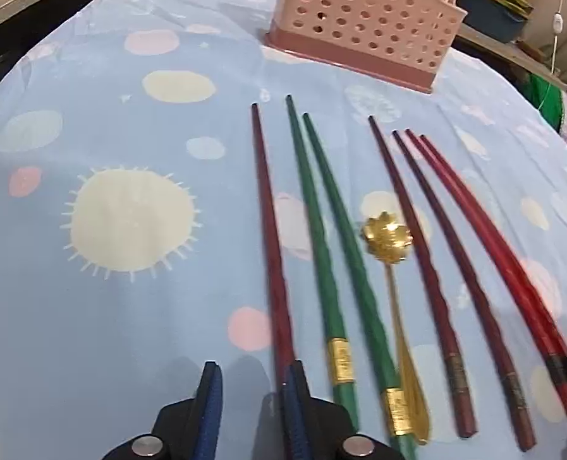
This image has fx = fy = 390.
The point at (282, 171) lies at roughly 22.6 cm from the camera.
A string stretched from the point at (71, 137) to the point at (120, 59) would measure 11.6 cm.
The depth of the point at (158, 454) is 6.8 cm.
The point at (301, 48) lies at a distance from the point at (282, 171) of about 19.3 cm.
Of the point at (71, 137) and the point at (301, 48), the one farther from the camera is the point at (301, 48).
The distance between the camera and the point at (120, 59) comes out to 28.2 cm.
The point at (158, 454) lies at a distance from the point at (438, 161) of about 27.6 cm.
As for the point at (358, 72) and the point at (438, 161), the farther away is the point at (358, 72).
